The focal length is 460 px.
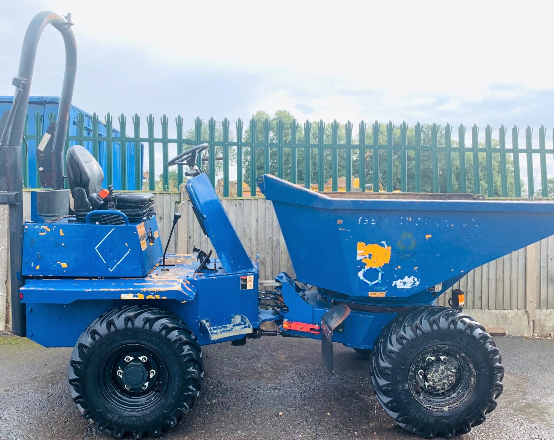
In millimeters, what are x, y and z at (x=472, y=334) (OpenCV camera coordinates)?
(1460, 851, 3392)

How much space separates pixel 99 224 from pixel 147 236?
0.47 meters

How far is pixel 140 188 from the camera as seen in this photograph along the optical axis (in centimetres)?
637

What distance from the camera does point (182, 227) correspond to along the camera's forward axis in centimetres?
606

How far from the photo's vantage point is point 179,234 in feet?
19.9

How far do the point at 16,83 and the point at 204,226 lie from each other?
1.83m

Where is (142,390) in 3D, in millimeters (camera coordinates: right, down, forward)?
(-1008, 1281, 3456)

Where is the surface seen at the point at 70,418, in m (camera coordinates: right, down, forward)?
(-1.63, 1.56, 3.64)

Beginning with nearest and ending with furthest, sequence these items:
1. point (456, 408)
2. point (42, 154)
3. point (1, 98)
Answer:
point (456, 408), point (42, 154), point (1, 98)

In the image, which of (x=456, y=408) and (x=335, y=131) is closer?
(x=456, y=408)

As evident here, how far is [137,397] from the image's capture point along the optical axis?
3.47 meters

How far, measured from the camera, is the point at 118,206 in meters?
4.02

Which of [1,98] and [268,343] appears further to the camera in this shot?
[1,98]

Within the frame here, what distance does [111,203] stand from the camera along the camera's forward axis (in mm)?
3859

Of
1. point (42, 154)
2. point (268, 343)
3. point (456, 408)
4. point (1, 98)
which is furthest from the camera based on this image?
point (1, 98)

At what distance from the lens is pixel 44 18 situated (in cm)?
382

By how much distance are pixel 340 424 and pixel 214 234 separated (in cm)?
180

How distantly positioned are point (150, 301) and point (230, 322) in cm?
66

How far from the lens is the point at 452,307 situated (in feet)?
12.9

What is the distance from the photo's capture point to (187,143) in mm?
6249

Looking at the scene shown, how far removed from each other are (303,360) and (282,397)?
932mm

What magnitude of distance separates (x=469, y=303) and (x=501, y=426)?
274 cm

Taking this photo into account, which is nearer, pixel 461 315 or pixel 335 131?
pixel 461 315
